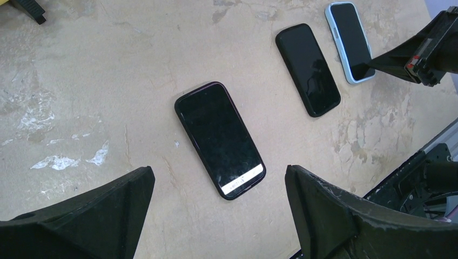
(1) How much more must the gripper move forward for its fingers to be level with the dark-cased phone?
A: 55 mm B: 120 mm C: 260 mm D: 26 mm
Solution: B
